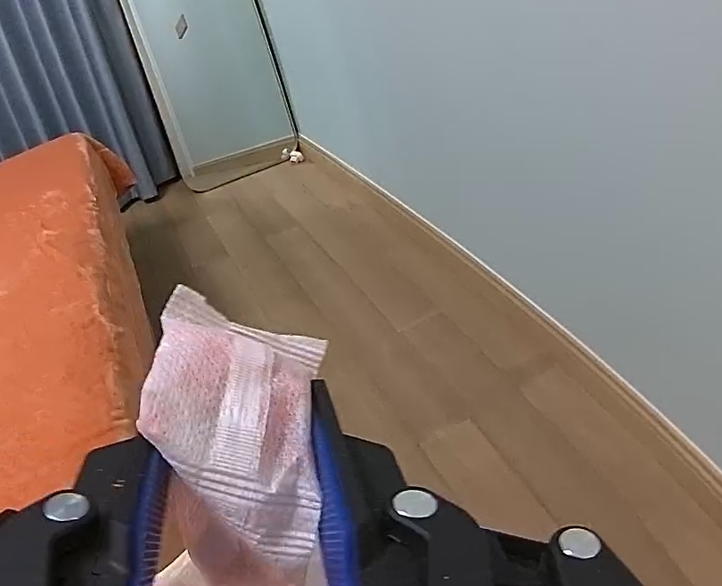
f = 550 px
Operator: Which one is more distant from the lens: the spot at column 149, row 52 or the spot at column 439, row 367?
(A) the spot at column 439, row 367 (B) the spot at column 149, row 52
Robot: B
Operator: So how far away from us is the spot at column 422, row 443 in this picture?
(A) 281.4cm (B) 101.4cm (C) 168.9cm
Robot: B
Operator: Work out how far the spot at column 431, row 97 is from the camera's viewpoint.
(A) 122.6cm (B) 60.6cm
Robot: A
